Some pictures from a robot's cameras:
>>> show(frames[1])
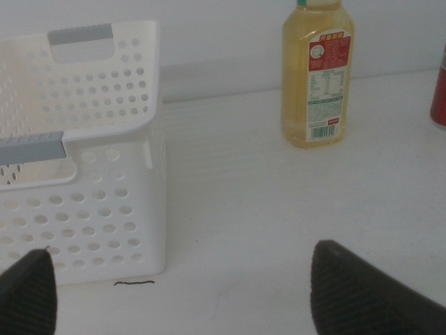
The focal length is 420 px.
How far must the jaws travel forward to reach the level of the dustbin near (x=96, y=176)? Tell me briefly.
Around 143 mm forward.

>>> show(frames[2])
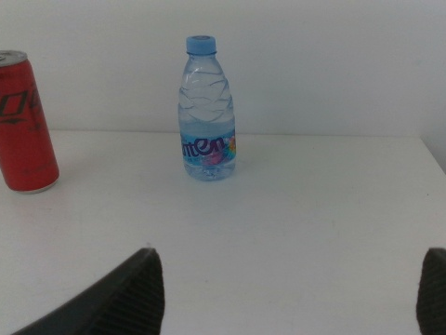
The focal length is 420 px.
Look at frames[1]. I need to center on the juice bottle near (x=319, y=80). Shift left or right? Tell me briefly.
Right for the juice bottle near (x=319, y=80).

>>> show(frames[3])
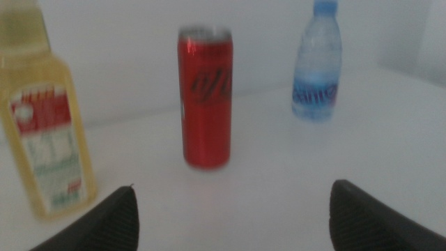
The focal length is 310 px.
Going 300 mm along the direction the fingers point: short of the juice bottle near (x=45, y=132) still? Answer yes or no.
no

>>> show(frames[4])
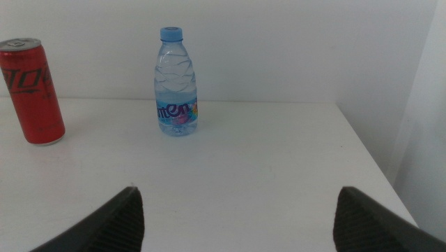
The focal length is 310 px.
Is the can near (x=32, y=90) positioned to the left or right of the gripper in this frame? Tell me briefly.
I'm going with left.

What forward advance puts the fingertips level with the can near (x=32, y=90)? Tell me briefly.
330 mm along the approach axis.

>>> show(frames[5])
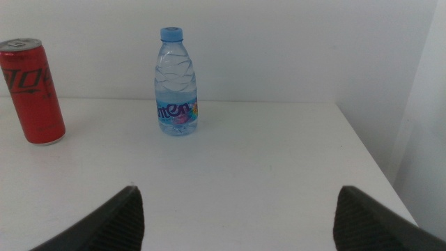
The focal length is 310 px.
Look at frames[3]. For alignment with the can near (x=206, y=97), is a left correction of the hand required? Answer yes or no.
yes

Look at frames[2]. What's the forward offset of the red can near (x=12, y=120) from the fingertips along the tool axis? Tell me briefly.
Roughly 329 mm.

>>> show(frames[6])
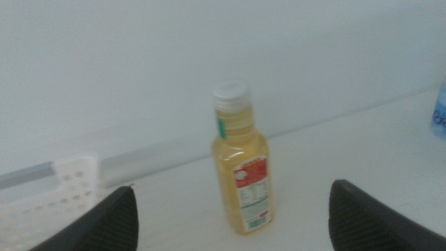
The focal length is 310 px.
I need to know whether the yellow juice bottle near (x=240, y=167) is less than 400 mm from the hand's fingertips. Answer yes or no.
yes

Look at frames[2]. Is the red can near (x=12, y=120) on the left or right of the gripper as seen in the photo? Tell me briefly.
Left for the red can near (x=12, y=120).

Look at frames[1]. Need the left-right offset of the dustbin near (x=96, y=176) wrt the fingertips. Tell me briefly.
51 mm left to line up with the dustbin near (x=96, y=176).

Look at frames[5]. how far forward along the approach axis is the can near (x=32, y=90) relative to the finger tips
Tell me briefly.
Looks like 330 mm.

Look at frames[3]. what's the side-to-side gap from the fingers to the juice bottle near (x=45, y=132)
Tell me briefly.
Close to 147 mm left.

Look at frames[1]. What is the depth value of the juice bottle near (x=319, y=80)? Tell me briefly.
The depth is 408 mm.

